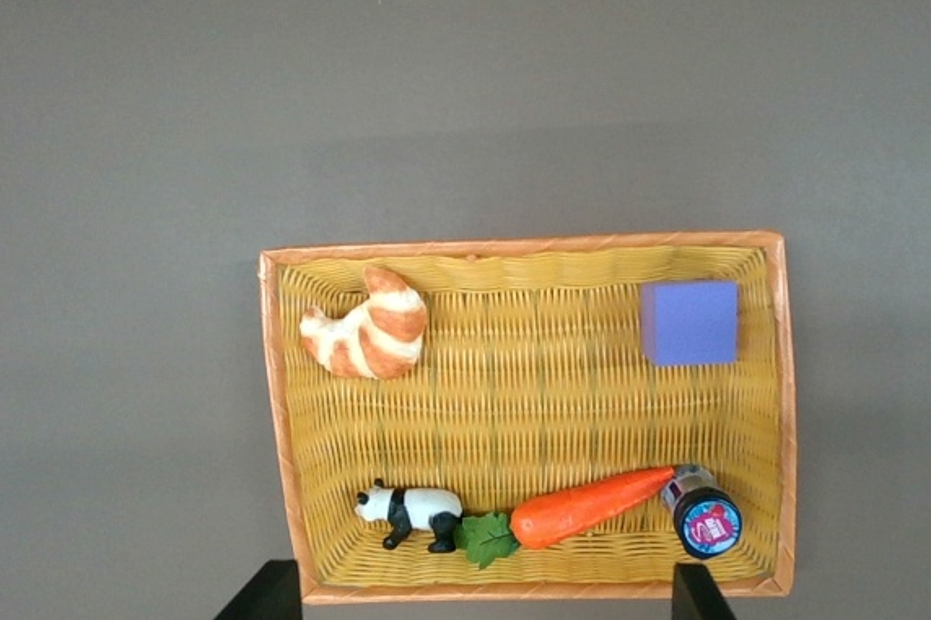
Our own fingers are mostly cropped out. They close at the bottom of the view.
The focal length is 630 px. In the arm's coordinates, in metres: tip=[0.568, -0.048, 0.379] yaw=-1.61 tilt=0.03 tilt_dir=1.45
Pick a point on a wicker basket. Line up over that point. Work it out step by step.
Wicker basket: at (533, 394)
Going straight down, the gripper lands at: (528, 396)
Offset right in the image ≈ 0.004 m
Offset up in the image ≈ 0.001 m
Image right, in the arm's axes = (cos(yaw), sin(yaw)) = (cos(-1.61), sin(-1.61)) = (-0.039, -0.999)
Image up, in the arm's axes = (-sin(yaw), cos(yaw)) = (0.999, -0.039)
Move = offset right × image right + offset up × image up = 0.004 × (-0.039, -0.999) + 0.001 × (0.999, -0.039) = (0.001, -0.004) m
Target = tip + move = (0.568, -0.048) + (0.001, -0.004) = (0.569, -0.052) m
Length of the move = √(0.001² + (-0.004)²) = 0.004 m
Lined up before moving (within 0.02 m)? 0.004 < 0.02, so yes
